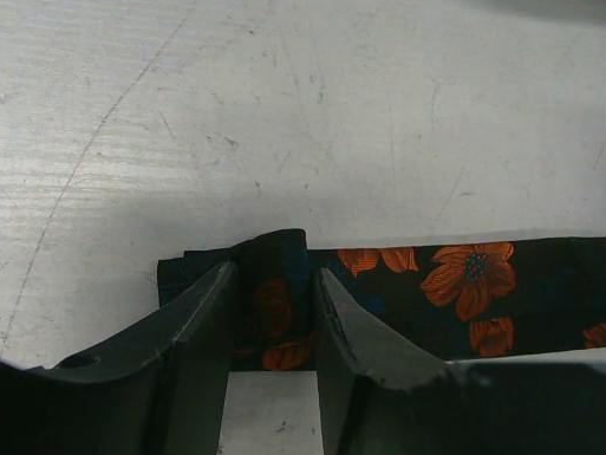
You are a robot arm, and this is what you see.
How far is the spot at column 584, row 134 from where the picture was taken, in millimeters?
219 millimeters or so.
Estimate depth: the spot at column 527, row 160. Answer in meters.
Estimated at 0.21 meters.
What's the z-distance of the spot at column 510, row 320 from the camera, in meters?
0.19 meters, roughly.
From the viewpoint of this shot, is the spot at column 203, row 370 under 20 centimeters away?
yes
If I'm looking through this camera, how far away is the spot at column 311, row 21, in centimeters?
17 centimeters or so.
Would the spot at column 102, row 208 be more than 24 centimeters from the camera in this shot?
no
